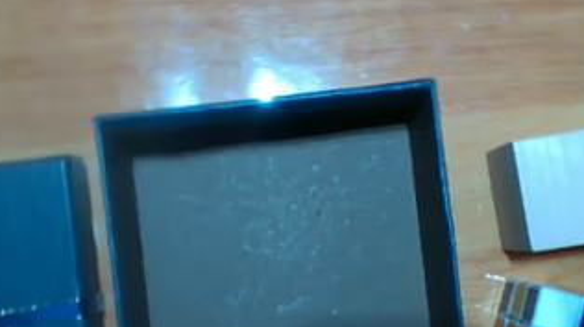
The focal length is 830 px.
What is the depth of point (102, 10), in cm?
42.8
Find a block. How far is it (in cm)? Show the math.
Location: (562, 187)
Opposite edges: (554, 135), (572, 246)
Span in pixels = sqrt((572 - 554)**2 + (246 - 135)**2) = 112 px
True span ~ 5.0 cm
Depth = focal length * true span / span in pixels = 830 * 5.0 / 112 = 37.1 cm
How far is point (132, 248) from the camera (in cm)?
39.4
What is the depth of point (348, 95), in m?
0.352
